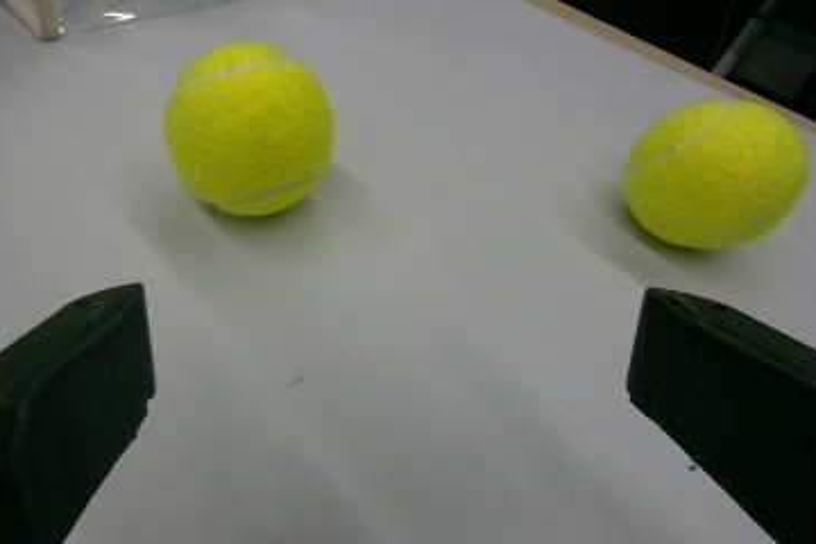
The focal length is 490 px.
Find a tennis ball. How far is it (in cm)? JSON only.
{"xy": [717, 168], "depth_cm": 19.6}
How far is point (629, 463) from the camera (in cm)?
16.5
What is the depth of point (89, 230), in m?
0.199
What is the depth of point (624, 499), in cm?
15.7
